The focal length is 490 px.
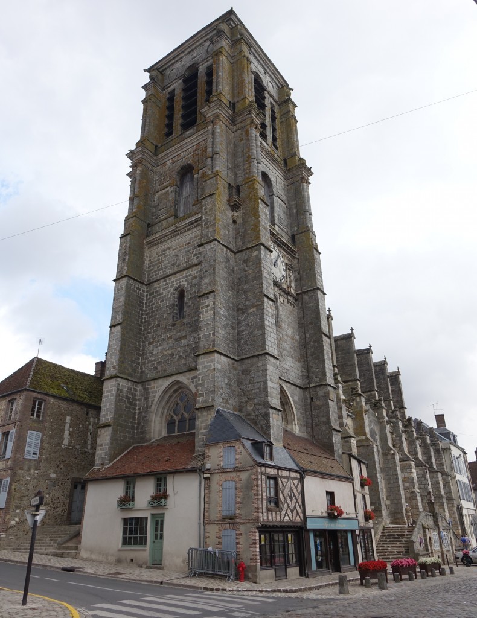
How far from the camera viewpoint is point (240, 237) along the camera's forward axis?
2344 centimetres

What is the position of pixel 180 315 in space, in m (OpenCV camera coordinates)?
(-2.78, 0.33, 23.17)

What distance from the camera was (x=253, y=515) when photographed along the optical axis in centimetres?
1509

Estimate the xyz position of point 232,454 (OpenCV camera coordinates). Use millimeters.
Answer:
(-194, 4899, 16391)

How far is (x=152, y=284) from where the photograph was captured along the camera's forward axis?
81.7 feet

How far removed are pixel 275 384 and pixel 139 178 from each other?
49.7 feet

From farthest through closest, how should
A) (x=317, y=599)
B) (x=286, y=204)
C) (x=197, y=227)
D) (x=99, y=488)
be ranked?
(x=286, y=204)
(x=197, y=227)
(x=99, y=488)
(x=317, y=599)

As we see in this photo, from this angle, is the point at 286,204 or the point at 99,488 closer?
the point at 99,488

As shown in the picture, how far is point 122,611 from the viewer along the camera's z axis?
866 centimetres

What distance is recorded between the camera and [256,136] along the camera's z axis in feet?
86.2

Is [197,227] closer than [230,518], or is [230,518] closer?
[230,518]

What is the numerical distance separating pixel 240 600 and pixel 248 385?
939cm

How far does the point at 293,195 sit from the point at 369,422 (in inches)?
578

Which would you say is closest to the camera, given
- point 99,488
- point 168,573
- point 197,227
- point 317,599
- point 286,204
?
point 317,599

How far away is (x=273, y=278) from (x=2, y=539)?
1661cm

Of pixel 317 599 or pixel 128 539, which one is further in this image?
pixel 128 539

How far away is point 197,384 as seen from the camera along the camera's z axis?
63.3 feet

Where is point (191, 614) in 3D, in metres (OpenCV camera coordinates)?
(-0.86, 5.53, 8.78)

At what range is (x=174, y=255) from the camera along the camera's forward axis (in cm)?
2462

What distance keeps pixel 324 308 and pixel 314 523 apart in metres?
11.9

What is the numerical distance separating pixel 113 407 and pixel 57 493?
531 cm

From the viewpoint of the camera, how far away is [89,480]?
19.7 metres

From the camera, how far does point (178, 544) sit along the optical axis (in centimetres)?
1627
